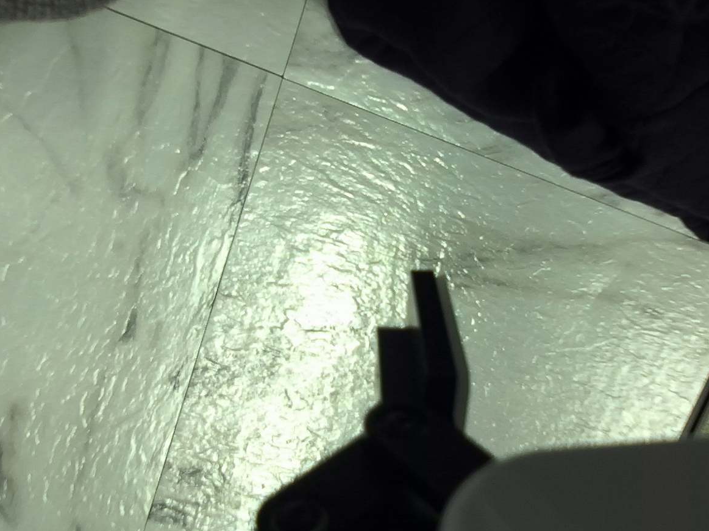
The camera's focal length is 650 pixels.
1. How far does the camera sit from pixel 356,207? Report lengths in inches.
About 11 inches.
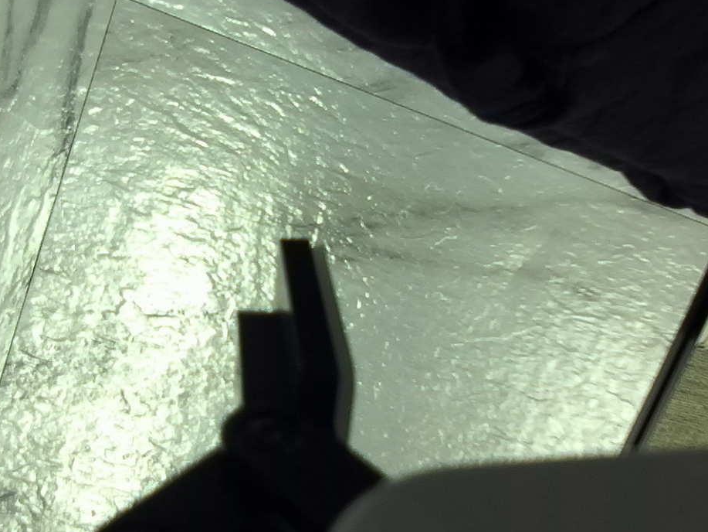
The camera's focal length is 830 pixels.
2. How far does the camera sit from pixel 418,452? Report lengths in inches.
About 15 inches.
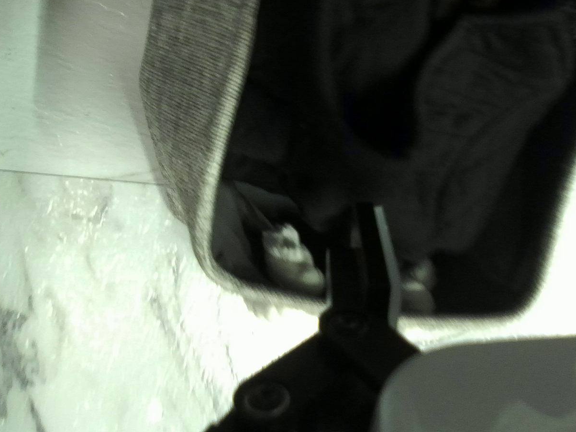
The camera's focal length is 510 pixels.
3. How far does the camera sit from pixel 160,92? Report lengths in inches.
About 10 inches.
